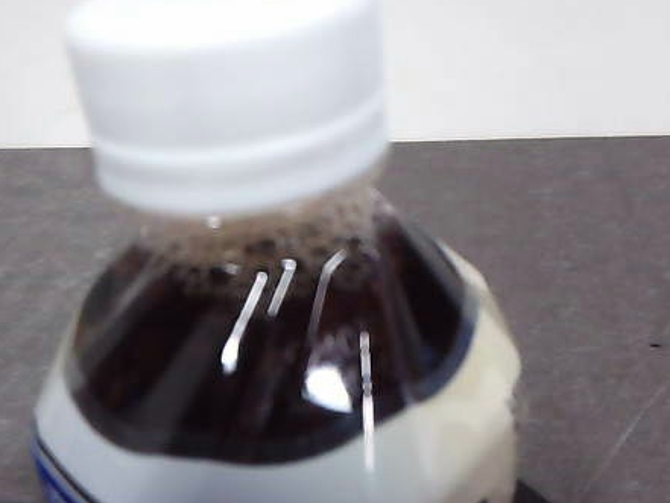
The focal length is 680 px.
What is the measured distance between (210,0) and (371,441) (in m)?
0.046

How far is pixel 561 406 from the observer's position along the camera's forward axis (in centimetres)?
31.9

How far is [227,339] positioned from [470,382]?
0.095 ft

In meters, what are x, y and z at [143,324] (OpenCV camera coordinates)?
(-0.021, 0.008, 0.072)

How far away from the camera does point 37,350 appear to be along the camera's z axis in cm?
37.3

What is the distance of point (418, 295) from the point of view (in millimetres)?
80

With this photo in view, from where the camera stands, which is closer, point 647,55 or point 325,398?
point 325,398

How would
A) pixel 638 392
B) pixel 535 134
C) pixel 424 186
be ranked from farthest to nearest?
pixel 535 134, pixel 424 186, pixel 638 392

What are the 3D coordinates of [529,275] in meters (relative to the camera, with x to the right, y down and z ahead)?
(0.118, 0.015, 0.423)

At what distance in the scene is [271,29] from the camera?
6.8 centimetres

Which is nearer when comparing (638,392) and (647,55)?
(638,392)

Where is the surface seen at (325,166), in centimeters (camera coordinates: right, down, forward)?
(-0.1, -0.9, 7.2)

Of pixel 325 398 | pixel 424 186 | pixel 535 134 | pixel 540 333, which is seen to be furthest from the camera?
pixel 535 134

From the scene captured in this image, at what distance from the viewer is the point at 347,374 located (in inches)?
2.67

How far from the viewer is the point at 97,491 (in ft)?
0.213

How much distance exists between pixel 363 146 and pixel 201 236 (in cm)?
2.0

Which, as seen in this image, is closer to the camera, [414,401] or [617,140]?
[414,401]

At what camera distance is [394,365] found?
70 mm

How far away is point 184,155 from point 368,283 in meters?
0.023

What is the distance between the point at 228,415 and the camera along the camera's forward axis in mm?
64

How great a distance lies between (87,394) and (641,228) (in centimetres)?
45.9

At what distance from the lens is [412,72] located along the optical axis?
1.917ft
